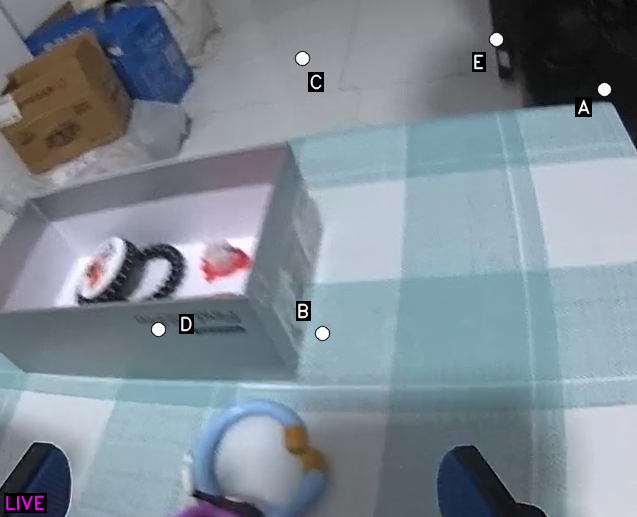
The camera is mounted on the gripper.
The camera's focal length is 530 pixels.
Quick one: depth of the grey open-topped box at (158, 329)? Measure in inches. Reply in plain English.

From the lens, the grey open-topped box at (158, 329) is about 8.4 in away.

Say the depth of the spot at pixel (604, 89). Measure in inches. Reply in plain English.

The distance between the lens and the spot at pixel (604, 89) is 15.7 in.

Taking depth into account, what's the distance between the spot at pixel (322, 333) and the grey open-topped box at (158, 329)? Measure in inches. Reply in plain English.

Straight-line distance, the spot at pixel (322, 333) to the grey open-topped box at (158, 329): 3.0 in.

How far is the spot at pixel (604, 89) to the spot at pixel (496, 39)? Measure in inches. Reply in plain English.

The spot at pixel (604, 89) and the spot at pixel (496, 39) are 26.2 in apart.

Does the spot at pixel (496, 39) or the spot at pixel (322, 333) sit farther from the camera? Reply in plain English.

Between the spot at pixel (496, 39) and the spot at pixel (322, 333), the more distant from the lens is the spot at pixel (496, 39).

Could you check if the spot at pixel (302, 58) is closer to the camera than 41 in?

no

